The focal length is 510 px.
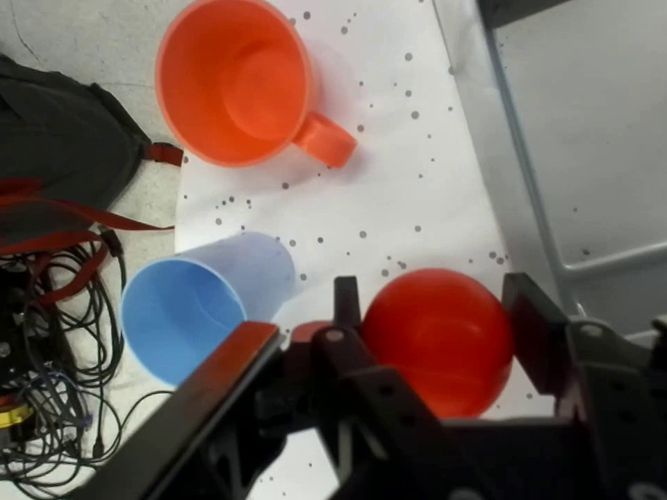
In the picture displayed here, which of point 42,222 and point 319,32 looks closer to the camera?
point 319,32

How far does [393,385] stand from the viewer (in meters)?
0.10

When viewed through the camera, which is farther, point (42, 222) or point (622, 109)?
point (42, 222)

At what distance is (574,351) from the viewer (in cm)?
11.5

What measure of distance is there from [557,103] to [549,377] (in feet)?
0.51

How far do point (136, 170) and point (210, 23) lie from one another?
28.66 inches

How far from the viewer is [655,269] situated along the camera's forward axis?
22.4 centimetres

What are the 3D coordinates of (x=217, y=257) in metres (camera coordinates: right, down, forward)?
(-0.041, 0.003, 0.181)

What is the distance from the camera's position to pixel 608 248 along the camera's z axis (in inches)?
9.55

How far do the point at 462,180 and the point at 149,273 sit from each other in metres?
0.12

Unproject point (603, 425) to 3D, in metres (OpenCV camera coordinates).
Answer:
(0.045, 0.029, 0.084)

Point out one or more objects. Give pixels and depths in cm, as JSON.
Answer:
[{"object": "white countertop", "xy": [392, 202], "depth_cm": 21.5}, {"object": "blue cup", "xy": [184, 313], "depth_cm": 19.7}, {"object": "red-orange handled cup", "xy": [240, 83], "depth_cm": 21.7}]

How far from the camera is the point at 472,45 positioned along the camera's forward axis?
190 millimetres

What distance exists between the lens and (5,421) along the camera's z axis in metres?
0.98

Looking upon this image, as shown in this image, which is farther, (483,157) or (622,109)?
(622,109)

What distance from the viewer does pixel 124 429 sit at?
1.01 meters

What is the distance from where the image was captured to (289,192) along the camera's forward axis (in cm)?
22.7

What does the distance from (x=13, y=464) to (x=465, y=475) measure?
130.5cm
